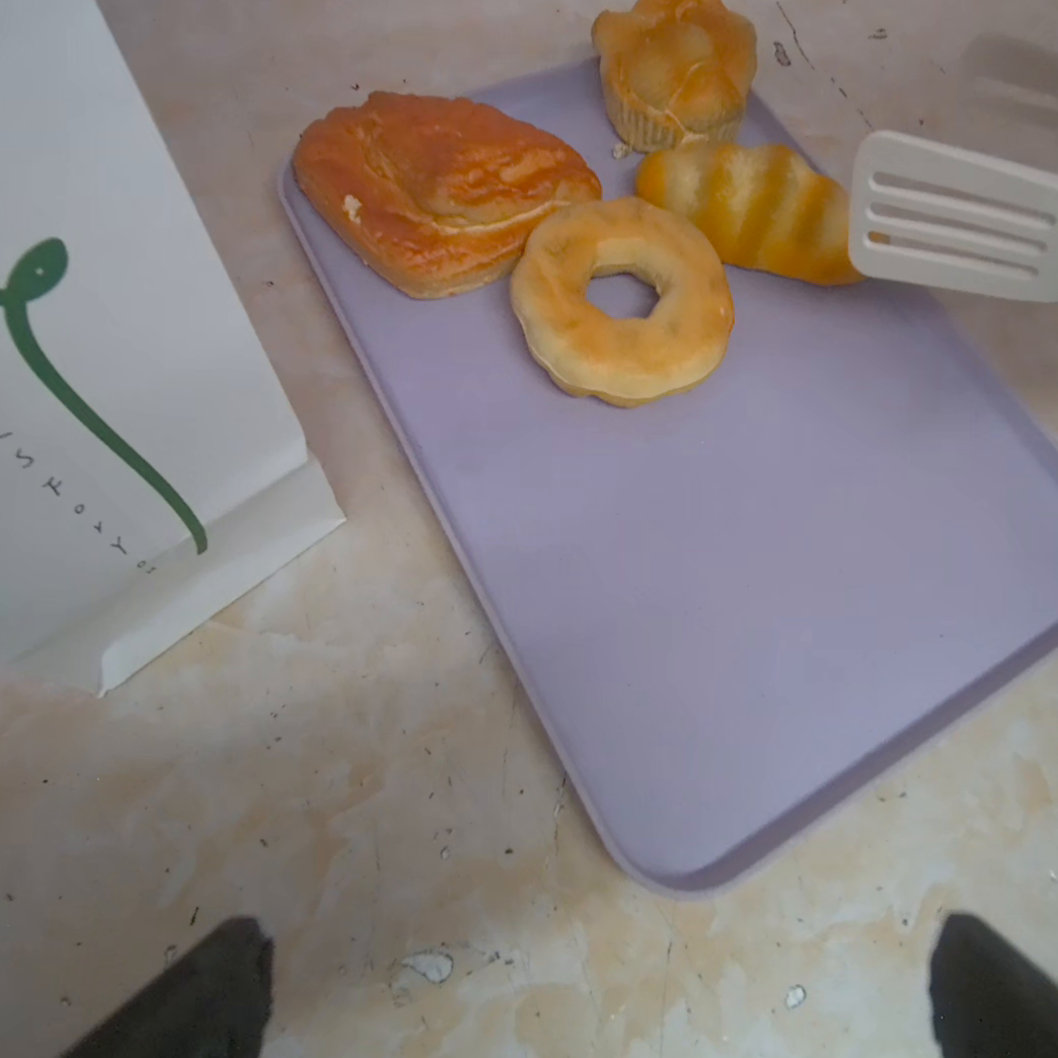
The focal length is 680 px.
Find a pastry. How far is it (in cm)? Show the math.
Location: (433, 181)
Opposite edges: (350, 246), (509, 117)
Span in the image = sqrt((509 - 350)^2 + (246 - 117)^2) = 205 px
Physical span: about 9.3 cm
Depth = focal length * physical span / span in the image = 680 * 9.3 / 205 = 30.8 cm
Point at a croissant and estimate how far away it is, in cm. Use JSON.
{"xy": [770, 211], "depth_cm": 33.2}
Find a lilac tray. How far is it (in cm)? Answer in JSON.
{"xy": [770, 565], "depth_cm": 29.2}
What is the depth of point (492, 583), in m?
0.28
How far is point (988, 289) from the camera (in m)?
0.25
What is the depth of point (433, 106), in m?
0.32
